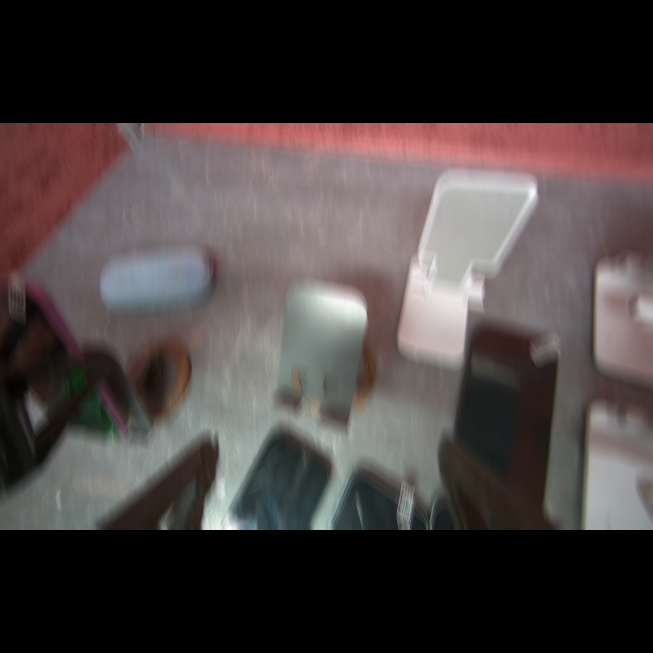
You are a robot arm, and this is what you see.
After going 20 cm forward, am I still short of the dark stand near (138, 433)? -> no
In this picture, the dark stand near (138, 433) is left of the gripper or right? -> left
